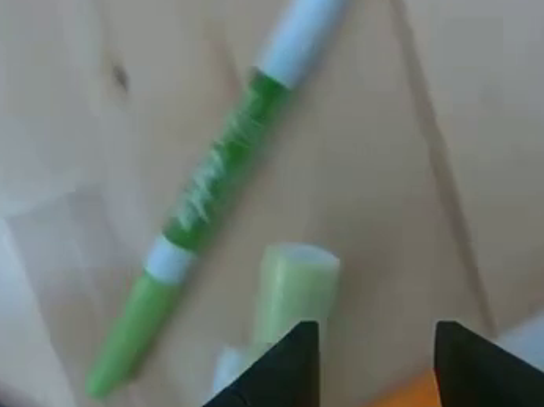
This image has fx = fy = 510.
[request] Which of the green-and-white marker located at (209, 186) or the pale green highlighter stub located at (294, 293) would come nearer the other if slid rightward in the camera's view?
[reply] the green-and-white marker
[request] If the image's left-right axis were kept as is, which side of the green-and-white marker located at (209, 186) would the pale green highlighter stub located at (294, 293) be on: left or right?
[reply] right
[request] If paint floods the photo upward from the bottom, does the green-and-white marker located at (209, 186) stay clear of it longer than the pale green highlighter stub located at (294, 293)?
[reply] yes
